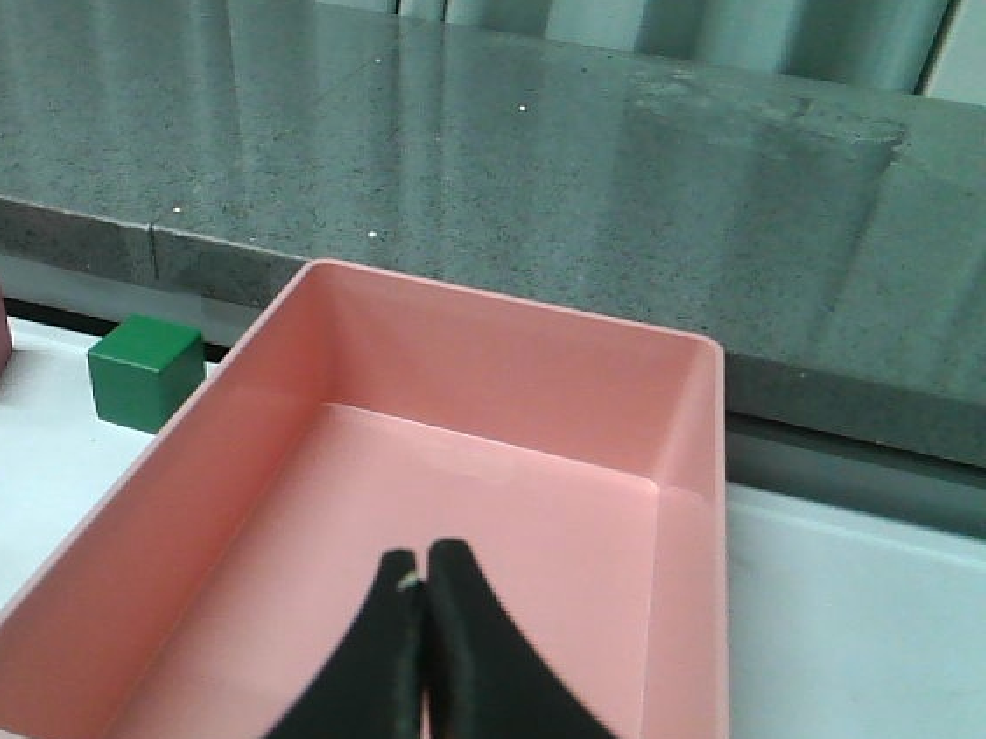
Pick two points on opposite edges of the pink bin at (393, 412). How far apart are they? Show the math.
Physical span ≈ 25.4 cm
Edges: (65, 540), (722, 534)
Apparent span = √((722 - 65)² + (540 - 534)²) = 657 px
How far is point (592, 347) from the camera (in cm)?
47.1
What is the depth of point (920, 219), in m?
0.646
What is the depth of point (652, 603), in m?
0.424
